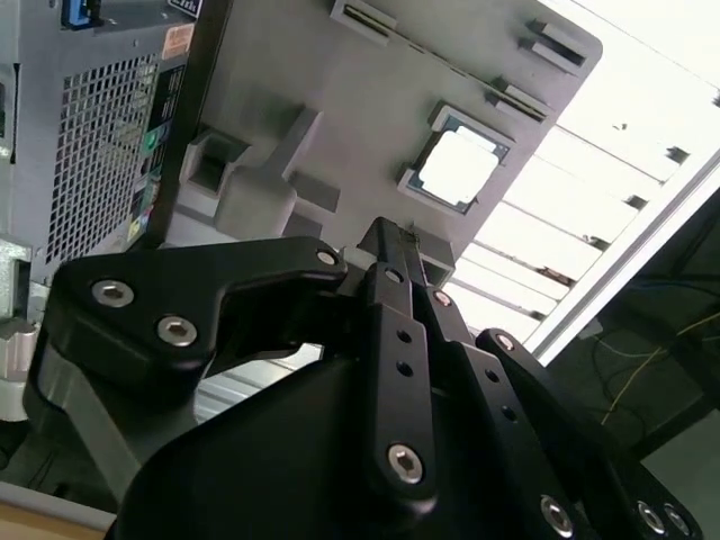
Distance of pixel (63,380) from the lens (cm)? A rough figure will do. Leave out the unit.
7
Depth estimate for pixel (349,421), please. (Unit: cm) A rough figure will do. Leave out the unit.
7
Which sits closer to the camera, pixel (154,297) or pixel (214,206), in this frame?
pixel (154,297)
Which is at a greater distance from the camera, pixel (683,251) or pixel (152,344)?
pixel (683,251)
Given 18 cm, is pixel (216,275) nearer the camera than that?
yes
